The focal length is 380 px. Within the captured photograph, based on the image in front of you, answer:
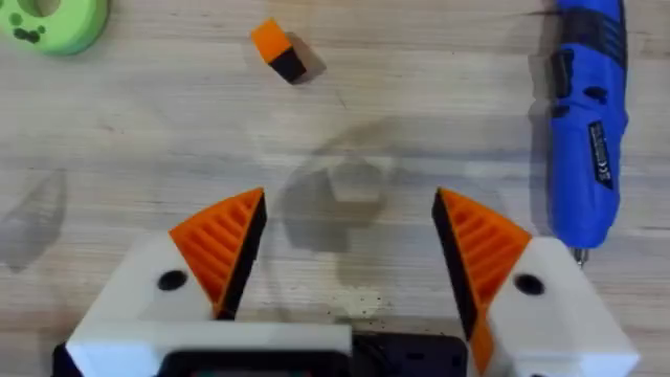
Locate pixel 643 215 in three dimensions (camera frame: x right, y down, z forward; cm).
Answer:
(26.0, 2.8, 32.7)

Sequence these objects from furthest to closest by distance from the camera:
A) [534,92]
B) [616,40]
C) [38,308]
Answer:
[38,308] → [534,92] → [616,40]

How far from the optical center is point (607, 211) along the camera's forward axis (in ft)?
0.935

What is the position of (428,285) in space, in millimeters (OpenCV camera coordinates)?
(79, 90, 338)

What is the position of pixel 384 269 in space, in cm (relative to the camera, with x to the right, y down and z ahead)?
(4.0, 7.6, 33.8)

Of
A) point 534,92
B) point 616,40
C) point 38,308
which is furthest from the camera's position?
point 38,308

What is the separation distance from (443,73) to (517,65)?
0.062m

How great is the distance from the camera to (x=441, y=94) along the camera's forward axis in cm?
32.2

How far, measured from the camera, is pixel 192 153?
0.332 meters

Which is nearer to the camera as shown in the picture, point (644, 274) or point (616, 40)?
point (616, 40)

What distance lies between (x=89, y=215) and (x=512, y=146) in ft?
1.227

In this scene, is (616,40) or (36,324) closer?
(616,40)

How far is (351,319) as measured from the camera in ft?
1.125

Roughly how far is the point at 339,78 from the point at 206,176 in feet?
0.468

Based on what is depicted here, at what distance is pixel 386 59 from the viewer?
32.0 centimetres

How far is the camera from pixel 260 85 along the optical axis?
325 millimetres

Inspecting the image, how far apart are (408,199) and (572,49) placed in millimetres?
168

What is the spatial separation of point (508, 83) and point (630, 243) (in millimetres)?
175

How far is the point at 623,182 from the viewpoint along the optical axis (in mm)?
325

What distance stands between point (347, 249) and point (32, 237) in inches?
11.11

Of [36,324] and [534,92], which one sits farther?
[36,324]

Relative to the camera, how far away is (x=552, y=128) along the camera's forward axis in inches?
11.89

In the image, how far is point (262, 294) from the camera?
1.126 ft
